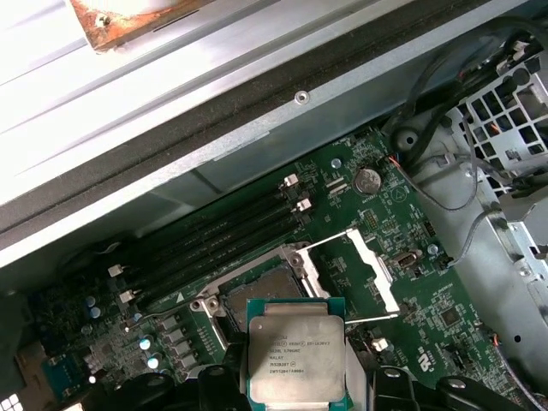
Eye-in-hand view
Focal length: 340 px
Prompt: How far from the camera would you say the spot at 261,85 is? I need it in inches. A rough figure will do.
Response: 5

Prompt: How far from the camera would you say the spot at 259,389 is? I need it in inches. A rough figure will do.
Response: 6

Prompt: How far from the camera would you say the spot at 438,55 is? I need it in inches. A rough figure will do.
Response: 7

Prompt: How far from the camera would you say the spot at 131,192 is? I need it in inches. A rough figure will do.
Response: 4

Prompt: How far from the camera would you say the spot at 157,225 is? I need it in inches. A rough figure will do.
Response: 10

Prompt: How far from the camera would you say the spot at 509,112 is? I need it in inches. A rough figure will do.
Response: 9

